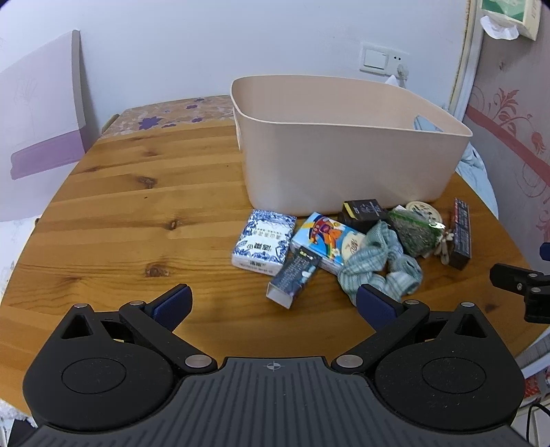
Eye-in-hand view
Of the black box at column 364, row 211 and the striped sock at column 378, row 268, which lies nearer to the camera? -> The striped sock
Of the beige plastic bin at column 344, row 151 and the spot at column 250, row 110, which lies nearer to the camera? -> The beige plastic bin at column 344, row 151
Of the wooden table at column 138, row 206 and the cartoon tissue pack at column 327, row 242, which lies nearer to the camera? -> The cartoon tissue pack
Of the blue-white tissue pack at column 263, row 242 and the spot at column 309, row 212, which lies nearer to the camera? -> The blue-white tissue pack at column 263, row 242
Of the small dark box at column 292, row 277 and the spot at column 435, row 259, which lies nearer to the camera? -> The small dark box at column 292, row 277
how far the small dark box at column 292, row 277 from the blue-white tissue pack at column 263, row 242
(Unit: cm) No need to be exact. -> 5 cm
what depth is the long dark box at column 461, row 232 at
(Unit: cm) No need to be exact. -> 25 cm
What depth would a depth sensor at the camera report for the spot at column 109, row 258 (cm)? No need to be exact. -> 24 cm
